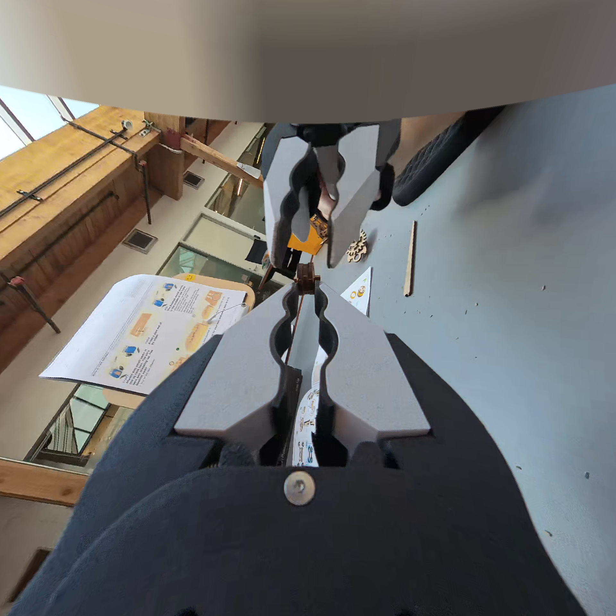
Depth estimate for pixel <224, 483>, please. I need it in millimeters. ~51 millimeters.
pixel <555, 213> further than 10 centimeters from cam Yes.
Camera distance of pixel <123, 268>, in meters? ~4.304 meters.
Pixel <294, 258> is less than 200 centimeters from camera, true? No.
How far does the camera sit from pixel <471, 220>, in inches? ~8.9 inches.
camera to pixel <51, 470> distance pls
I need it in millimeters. ~1985 millimeters.
